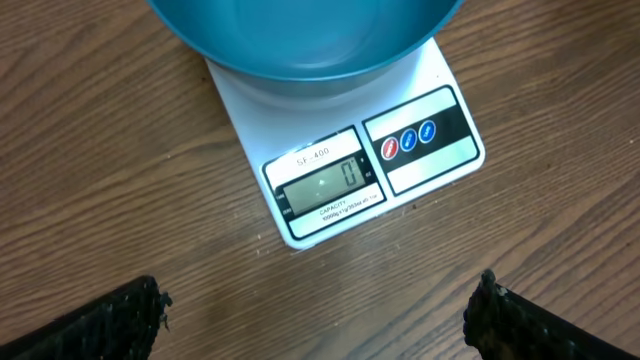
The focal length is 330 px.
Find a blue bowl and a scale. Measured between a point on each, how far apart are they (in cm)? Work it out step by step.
Blue bowl: pixel (285, 40), depth ≈ 21.2 cm
Scale: pixel (352, 151), depth ≈ 21.7 cm
Difference across the image ≈ 8.5 cm
Depth difference = 21.7 - 21.2 = 0.5 cm
Straight-line distance = sqrt(difference across the image^2 + depth difference^2) = sqrt(8.5^2 + 0.5^2) = 8.5 cm
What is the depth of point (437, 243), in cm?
23.1
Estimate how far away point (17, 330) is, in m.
0.21
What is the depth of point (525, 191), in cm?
23.7
